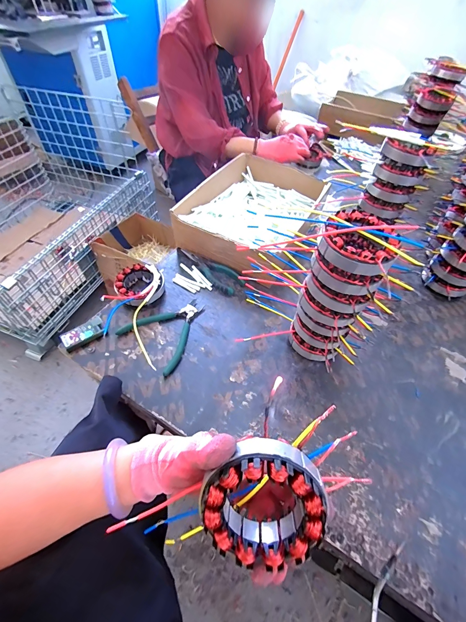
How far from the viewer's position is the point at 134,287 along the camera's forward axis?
55.7cm

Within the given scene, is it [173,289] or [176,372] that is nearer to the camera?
[176,372]

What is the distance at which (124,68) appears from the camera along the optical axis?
1.567m

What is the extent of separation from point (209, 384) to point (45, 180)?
5.032 ft

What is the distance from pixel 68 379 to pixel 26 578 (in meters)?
0.846

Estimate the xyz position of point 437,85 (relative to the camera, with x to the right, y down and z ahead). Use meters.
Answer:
(0.543, -0.598, 0.752)

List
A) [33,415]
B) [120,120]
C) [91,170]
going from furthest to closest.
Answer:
[91,170] > [120,120] > [33,415]

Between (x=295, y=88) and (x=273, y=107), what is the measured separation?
1.556 feet

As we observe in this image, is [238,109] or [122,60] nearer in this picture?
[238,109]

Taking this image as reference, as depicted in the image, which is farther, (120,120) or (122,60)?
(122,60)

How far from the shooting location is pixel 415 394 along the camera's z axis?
0.440m

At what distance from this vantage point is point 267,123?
3.362 feet

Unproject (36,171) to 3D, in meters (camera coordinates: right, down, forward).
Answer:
(-0.950, -0.674, 1.369)

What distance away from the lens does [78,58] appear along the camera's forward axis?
130.6 cm

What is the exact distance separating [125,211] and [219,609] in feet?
4.272

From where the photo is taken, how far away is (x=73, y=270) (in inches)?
40.48

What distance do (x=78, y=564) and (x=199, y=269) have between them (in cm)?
45.7

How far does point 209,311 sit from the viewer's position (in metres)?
0.522

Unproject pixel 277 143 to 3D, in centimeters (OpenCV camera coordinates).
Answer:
(12.7, -47.8, 81.0)

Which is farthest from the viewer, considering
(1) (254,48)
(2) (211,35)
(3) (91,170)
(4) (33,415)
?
(3) (91,170)

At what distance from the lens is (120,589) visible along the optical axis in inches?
12.23

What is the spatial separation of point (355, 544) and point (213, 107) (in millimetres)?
1046

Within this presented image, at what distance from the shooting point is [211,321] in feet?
1.674
